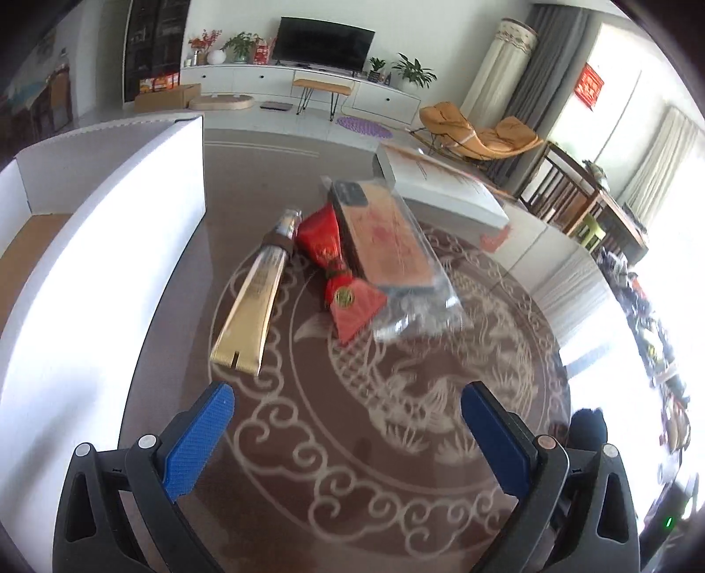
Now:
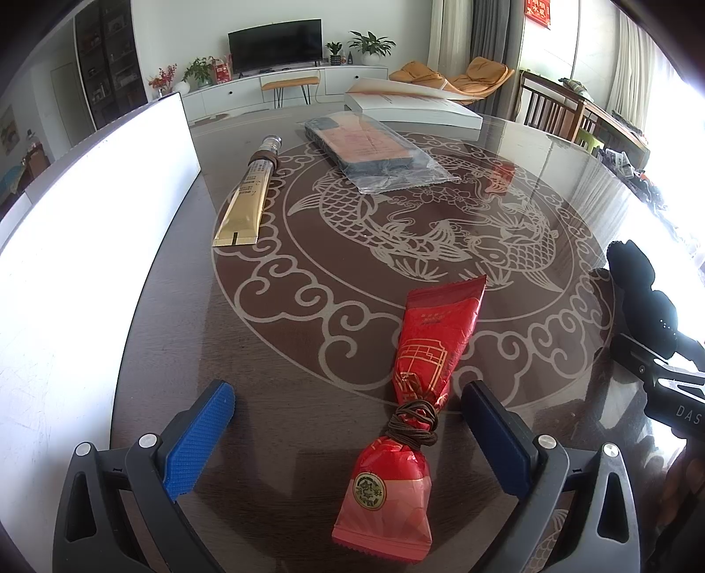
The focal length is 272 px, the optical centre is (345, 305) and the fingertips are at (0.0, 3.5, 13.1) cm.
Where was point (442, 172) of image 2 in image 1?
[458, 313]
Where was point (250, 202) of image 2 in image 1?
[256, 316]
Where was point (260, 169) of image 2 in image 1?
[274, 263]
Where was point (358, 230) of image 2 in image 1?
[362, 382]
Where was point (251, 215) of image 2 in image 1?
[255, 335]
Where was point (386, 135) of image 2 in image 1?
[415, 239]
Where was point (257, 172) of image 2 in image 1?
[269, 267]
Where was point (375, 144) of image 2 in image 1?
[401, 253]
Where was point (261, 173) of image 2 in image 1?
[273, 271]
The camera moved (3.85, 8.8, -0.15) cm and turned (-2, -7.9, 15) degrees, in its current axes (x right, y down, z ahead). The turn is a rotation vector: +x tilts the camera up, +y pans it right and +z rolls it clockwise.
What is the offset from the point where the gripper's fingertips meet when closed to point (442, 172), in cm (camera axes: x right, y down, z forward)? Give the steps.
Match in image 1: (458, 313)
Lens distortion: too large to triangulate
Depth by eye ≈ 21.8 cm
Right of the camera ≈ 8.9 cm
Down from the camera ≈ -12.3 cm
Offset = (right, down, depth) − fingertips = (8.9, -12.3, 21.8) − (0.0, 3.5, 13.1) = (8.9, -15.8, 8.7) cm
Between the fingers? no
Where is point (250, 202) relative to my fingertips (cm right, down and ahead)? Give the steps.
Match in image 1: (256, 316)
Lens distortion: too large to triangulate
Depth by eye ≈ 18.1 cm
Right of the camera ≈ -7.0 cm
Down from the camera ≈ -7.6 cm
Offset = (right, down, depth) − fingertips = (-7.0, -7.6, 18.1) − (0.0, 3.5, 13.1) = (-7.0, -11.1, 5.0) cm
Between the fingers? no
